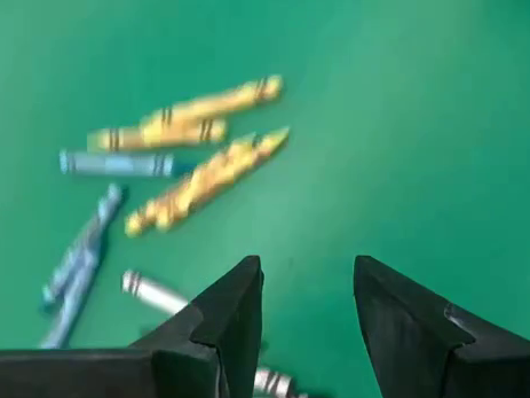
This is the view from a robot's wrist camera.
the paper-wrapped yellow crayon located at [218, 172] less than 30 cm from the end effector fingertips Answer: Yes
